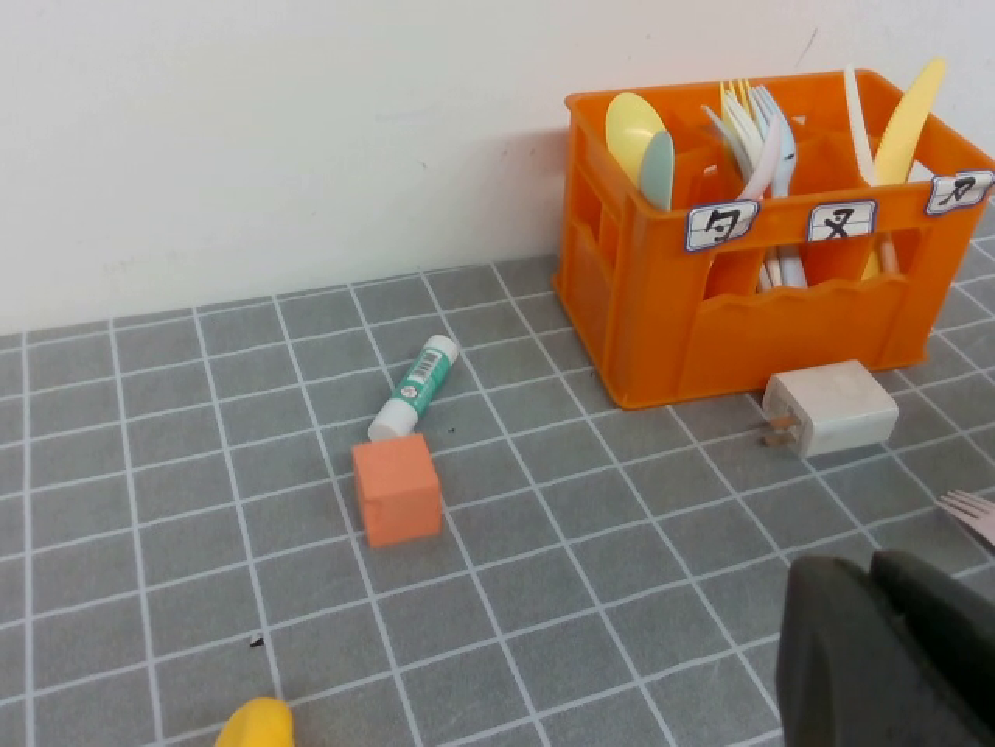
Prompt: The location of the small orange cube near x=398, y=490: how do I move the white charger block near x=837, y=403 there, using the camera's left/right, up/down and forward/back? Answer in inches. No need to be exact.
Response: 9 inches to the left, 2 inches down and 3 inches back.

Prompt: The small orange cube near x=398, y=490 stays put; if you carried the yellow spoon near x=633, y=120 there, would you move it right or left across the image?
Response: Left.

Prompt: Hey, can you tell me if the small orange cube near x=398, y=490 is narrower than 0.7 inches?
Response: No.

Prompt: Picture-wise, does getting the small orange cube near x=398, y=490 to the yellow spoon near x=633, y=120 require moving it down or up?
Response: Up.

